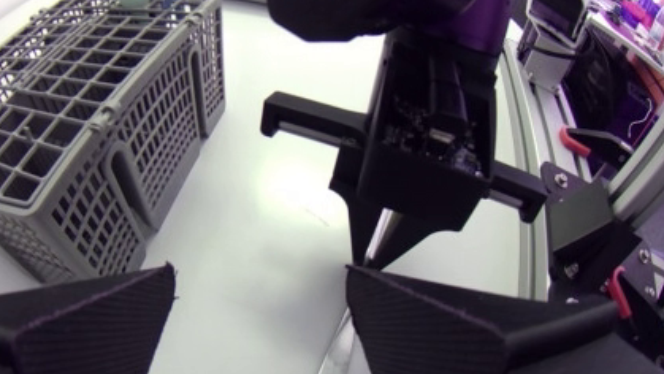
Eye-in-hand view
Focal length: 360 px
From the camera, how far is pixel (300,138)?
I'd estimate 31.1 cm.
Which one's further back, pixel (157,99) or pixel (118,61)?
Pixel (157,99), it's more distant.
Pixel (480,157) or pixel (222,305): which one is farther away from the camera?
Pixel (222,305) is further away.
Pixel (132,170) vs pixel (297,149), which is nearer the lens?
Pixel (132,170) is nearer.
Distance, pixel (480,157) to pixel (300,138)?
approx 21.0 cm
